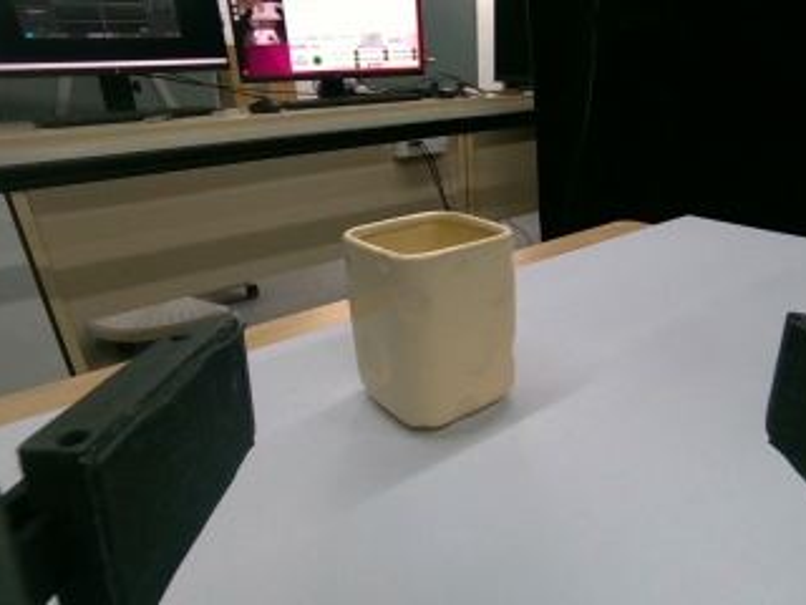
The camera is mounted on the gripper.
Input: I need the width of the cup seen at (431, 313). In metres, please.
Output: ~0.095m
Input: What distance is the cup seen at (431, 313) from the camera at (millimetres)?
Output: ~283mm
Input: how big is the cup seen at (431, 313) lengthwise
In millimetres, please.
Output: ~137mm
